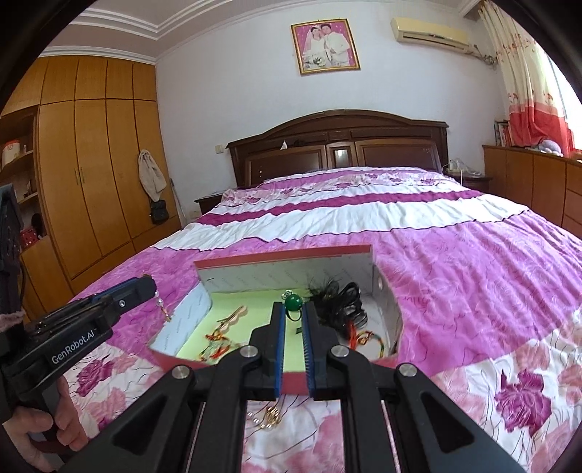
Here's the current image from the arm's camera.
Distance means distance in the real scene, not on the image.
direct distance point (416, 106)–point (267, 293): 209.4 cm
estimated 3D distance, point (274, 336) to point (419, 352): 19.1 cm
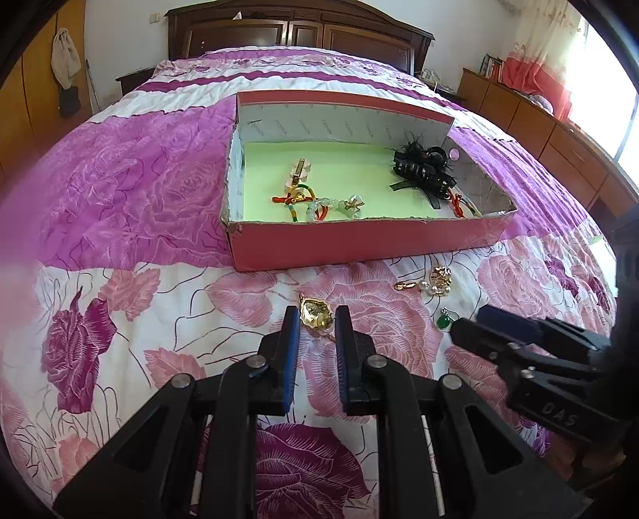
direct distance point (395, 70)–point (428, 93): 49.1 cm
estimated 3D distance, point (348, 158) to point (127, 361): 29.4 cm
